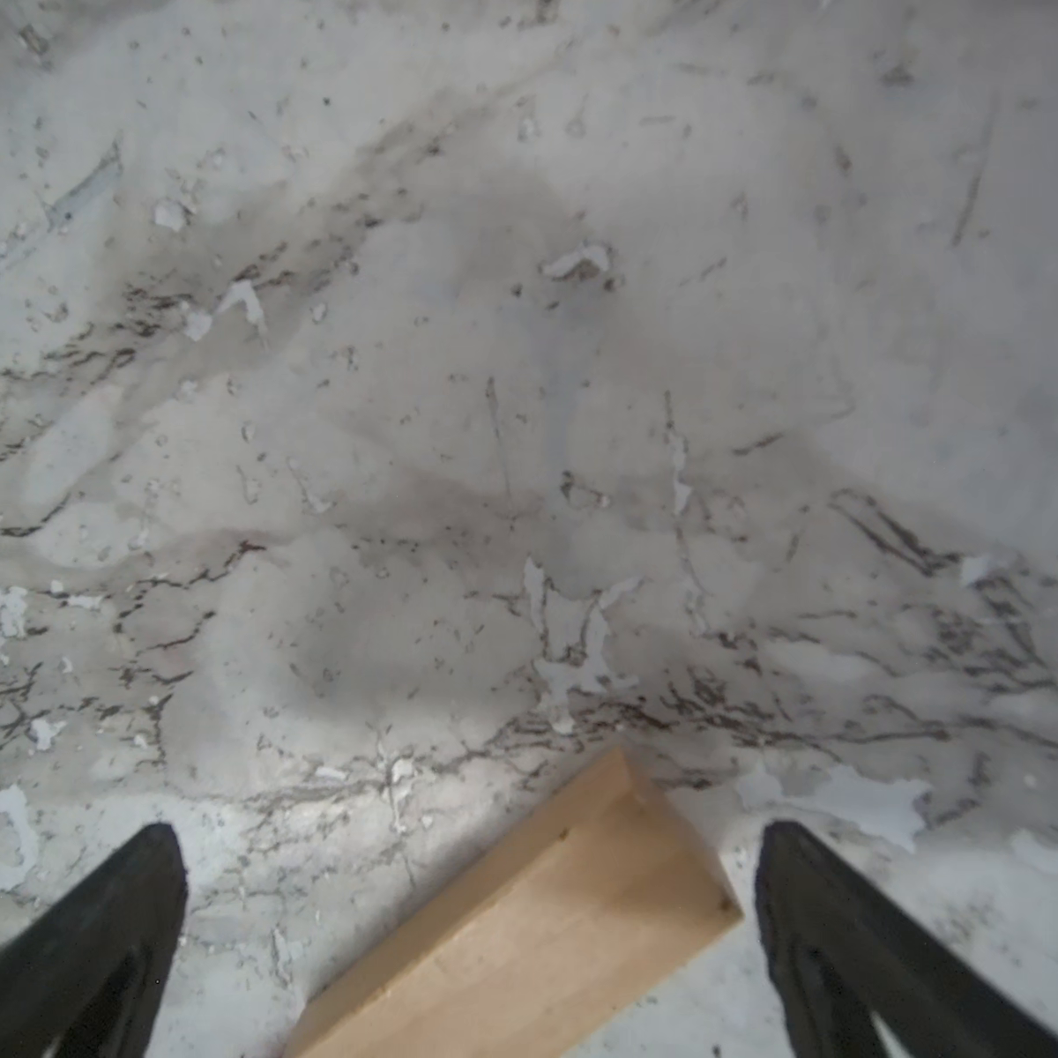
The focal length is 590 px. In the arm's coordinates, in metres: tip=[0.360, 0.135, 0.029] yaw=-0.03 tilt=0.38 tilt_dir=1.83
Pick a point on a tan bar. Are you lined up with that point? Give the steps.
Tan bar: pixel (529, 916)
Where the gripper would land: (470, 787)
Gap right in the image: about 0.011 m
Gap up in the image: about -0.013 m
Image right, in the arm's axes = (cos(yaw), sin(yaw)) = (cos(-0.03), sin(-0.03)) = (1.000, -0.030)
Image up, in the arm's axes = (-sin(yaw), cos(yaw)) = (0.030, 1.000)
Move = gap right * image right + gap up * image up = 0.011 * (1.000, -0.030) + (-0.013) * (0.030, 1.000) = (0.011, -0.013) m
Goal = tip + move = (0.360, 0.135) + (0.011, -0.013) = (0.371, 0.122) m
Length of the move = sqrt(0.011^2 + (-0.013)^2) = 0.017 m
Lined up (within 0.02 m)? 0.017 < 0.02, so yes
